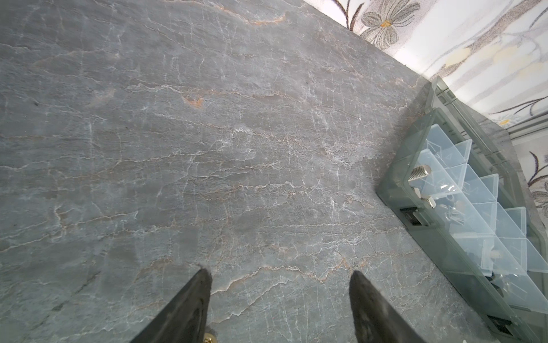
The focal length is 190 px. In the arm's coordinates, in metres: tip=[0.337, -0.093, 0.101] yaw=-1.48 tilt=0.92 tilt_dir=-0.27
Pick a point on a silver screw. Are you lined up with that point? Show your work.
Silver screw: at (419, 173)
Going straight down, the gripper lands at: (237, 264)
Gap right in the image ≈ 0.220 m
Gap up in the image ≈ 0.097 m
Image right, in the arm's axes = (cos(yaw), sin(yaw)) = (cos(-1.48), sin(-1.48)) = (0.091, -0.996)
Image up, in the arm's axes = (-sin(yaw), cos(yaw)) = (0.996, 0.091)
Move = gap right * image right + gap up * image up = 0.220 * (0.091, -0.996) + 0.097 * (0.996, 0.091) = (0.117, -0.210) m
New position = tip + move = (0.337, -0.093) + (0.117, -0.210) = (0.454, -0.303) m
Distance to move = sqrt(0.117^2 + (-0.210)^2) = 0.240 m
Lined up (within 0.02 m)? 0.240 >= 0.02, so no
